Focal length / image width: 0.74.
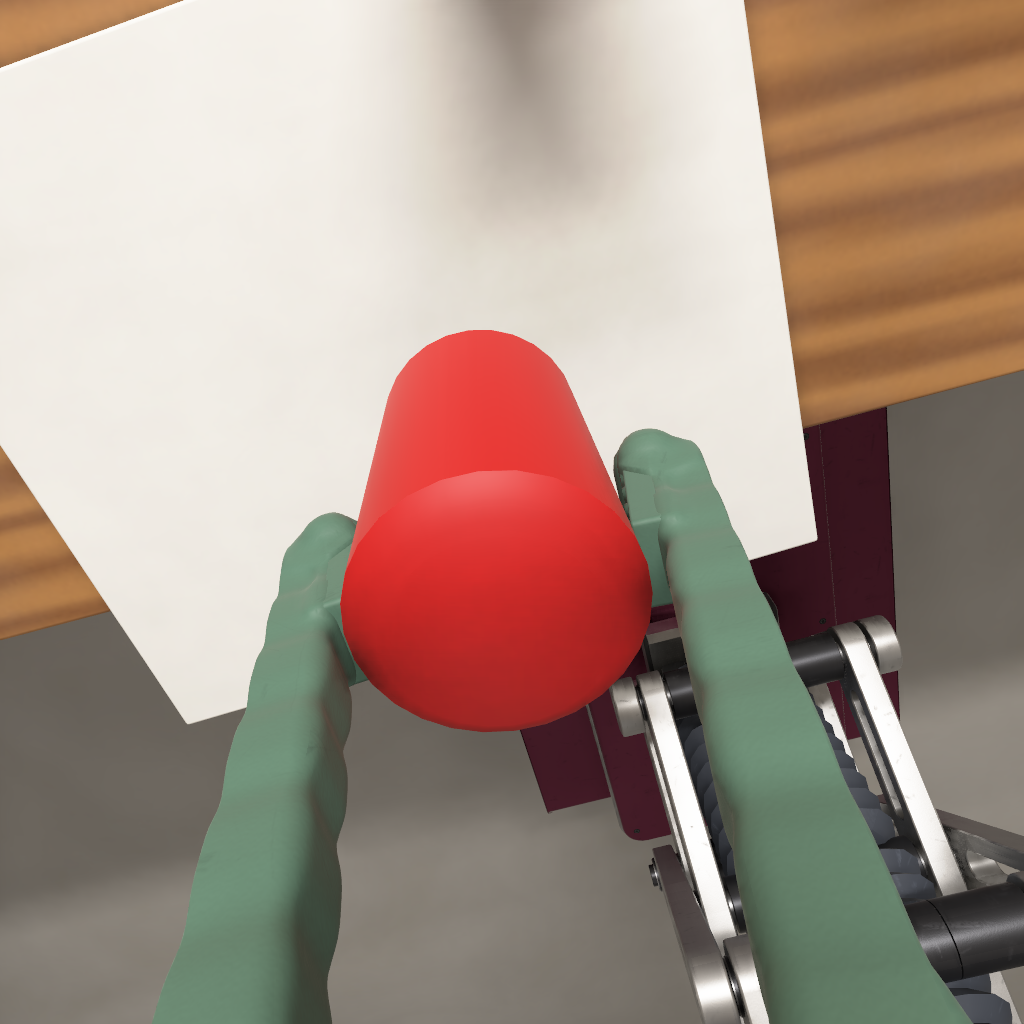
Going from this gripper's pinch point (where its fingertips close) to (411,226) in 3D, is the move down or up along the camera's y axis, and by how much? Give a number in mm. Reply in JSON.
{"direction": "up", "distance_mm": 96}

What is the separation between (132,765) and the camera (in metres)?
1.302

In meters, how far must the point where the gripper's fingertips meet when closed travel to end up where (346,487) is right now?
0.131

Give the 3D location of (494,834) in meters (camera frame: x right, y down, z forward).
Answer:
(-0.033, 0.601, 1.436)

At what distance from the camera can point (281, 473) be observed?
0.285m

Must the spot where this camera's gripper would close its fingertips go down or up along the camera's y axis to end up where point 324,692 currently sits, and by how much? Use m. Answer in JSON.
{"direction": "down", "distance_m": 0.025}

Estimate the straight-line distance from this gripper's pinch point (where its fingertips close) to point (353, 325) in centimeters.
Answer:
12.2

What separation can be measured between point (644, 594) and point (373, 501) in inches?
1.89

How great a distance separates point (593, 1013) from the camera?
171.3 centimetres

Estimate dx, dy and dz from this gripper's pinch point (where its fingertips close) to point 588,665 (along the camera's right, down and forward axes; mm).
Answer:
(16, 22, -45)

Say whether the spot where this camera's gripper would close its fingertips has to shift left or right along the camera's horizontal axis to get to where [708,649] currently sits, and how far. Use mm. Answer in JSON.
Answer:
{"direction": "right", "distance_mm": 28}

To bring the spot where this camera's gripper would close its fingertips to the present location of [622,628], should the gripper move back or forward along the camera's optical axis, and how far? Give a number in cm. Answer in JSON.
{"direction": "back", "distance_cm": 4.8}

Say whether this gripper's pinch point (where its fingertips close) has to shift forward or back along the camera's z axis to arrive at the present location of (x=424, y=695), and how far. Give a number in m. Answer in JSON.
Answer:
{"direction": "back", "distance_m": 0.045}

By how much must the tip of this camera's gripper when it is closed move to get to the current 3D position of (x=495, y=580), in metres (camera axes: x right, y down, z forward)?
(0.001, 0.007, -0.054)

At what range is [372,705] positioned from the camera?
127.9cm

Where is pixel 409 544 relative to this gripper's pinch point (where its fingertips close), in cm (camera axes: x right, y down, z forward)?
(-1.2, 0.2, -5.7)

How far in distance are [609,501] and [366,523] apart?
0.039m

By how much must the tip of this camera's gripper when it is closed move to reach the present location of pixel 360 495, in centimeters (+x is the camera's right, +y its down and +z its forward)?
(-5.4, -0.9, 11.8)

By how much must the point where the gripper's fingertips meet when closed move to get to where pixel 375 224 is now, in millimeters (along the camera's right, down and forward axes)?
(-41, -96, 75)

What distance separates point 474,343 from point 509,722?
3.67 inches
